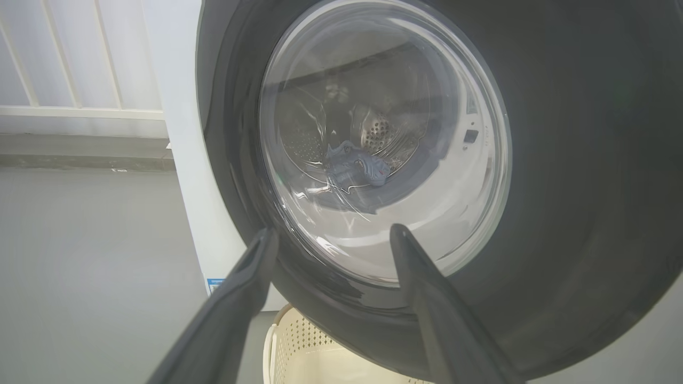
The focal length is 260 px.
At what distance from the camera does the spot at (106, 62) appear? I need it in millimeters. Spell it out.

Nine hundred eighty-five millimetres

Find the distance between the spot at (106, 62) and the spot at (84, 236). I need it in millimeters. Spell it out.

Seven hundred twenty millimetres

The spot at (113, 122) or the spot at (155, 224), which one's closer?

The spot at (155, 224)

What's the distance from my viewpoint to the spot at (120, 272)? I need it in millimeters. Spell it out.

Six hundred eighty-six millimetres

